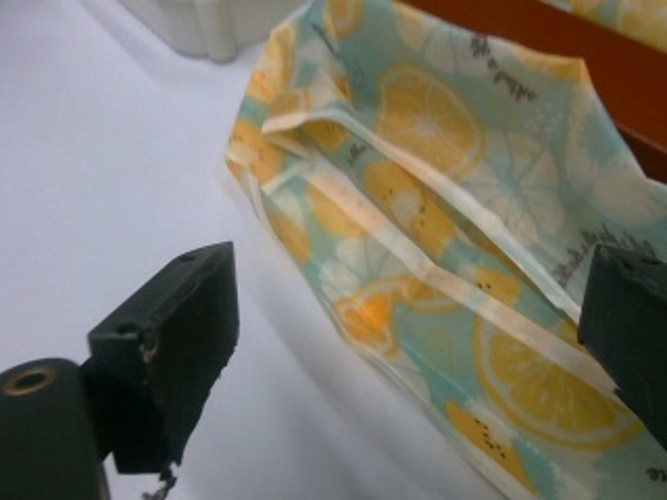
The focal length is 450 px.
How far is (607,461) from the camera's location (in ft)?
0.367

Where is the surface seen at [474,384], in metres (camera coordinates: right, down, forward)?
(0.043, 0.041, 0.135)

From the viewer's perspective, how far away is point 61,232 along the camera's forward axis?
0.192 m

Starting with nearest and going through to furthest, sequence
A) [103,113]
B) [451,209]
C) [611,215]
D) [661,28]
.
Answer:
1. [611,215]
2. [451,209]
3. [661,28]
4. [103,113]

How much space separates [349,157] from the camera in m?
0.185

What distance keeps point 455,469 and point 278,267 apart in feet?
0.305

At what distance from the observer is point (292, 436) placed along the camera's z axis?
13.8 centimetres

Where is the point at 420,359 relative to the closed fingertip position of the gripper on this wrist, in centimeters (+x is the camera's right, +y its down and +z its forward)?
(1.1, 2.8, 3.0)

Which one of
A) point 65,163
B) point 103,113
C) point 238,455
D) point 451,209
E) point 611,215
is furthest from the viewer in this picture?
point 103,113

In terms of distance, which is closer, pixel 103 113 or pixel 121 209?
pixel 121 209

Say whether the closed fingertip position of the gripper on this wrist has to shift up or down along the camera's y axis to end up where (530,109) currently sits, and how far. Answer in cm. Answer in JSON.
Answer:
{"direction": "up", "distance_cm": 4.9}

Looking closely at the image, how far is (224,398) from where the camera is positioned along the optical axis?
146mm

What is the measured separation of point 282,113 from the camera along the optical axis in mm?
200

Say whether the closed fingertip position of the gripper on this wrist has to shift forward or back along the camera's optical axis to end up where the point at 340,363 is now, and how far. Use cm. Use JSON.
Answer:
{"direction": "forward", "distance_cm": 4.0}

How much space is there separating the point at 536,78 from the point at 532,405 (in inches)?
3.67

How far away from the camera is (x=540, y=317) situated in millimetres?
138

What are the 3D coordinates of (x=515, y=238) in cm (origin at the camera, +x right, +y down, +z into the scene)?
(6.2, -0.4, 15.1)

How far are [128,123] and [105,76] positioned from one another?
51 millimetres

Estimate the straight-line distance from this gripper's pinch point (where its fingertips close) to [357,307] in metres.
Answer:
0.049

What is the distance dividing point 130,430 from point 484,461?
9.3cm

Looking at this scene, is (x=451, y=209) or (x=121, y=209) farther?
(x=121, y=209)

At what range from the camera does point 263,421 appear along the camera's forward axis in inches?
5.54

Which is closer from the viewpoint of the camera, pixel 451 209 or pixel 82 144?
pixel 451 209

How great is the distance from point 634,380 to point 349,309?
0.093 metres

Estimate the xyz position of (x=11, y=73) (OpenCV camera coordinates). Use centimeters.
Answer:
(-18.1, -10.0, 26.7)

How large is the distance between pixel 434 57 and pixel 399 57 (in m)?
0.017

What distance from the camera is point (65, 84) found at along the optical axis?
10.22 inches
